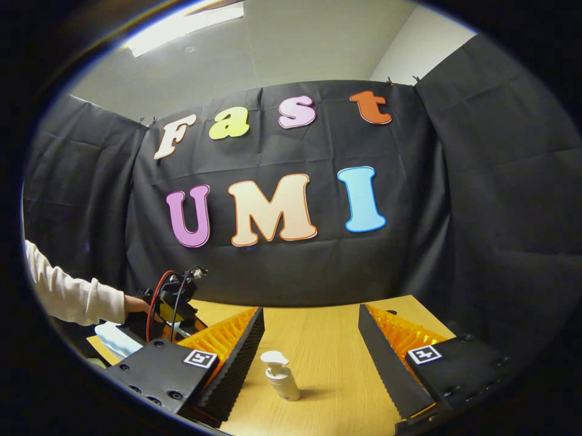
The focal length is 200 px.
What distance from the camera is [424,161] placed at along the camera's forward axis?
700mm

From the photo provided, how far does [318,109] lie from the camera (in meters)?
0.876

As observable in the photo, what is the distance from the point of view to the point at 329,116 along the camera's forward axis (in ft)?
2.807

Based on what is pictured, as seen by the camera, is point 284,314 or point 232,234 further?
point 232,234

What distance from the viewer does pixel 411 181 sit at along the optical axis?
2.323 ft

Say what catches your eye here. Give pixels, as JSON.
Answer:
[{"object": "white sleeve", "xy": [68, 290]}, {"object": "pale blue suitcase", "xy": [116, 339]}, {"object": "small white pump bottle", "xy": [279, 376]}, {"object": "tabletop", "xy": [341, 369]}]

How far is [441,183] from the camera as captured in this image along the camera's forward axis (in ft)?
2.192

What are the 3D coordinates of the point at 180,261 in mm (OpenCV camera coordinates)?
(-570, 241, 850)

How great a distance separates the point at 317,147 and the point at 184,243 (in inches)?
32.18

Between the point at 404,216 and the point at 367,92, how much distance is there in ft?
2.744

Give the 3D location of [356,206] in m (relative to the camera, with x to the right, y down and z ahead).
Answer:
(0.263, -0.056, 0.753)

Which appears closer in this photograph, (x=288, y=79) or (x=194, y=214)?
(x=194, y=214)

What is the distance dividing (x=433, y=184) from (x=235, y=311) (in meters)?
1.122

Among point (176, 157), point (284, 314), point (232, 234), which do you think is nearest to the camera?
point (284, 314)

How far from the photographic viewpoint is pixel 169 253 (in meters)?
0.861

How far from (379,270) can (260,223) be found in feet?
1.795

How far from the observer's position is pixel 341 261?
74.2 centimetres

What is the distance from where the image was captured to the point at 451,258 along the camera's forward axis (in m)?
0.633
